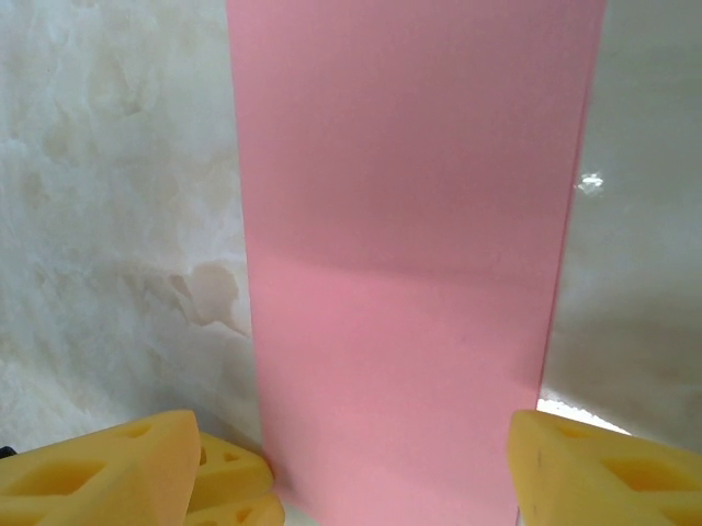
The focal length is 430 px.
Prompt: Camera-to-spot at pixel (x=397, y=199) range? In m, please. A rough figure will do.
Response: ~0.11 meters.

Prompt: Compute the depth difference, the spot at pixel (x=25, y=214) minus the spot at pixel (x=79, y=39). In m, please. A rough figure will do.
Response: ~0.07 meters.

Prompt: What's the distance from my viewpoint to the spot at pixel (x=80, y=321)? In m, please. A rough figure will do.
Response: ~0.23 meters.

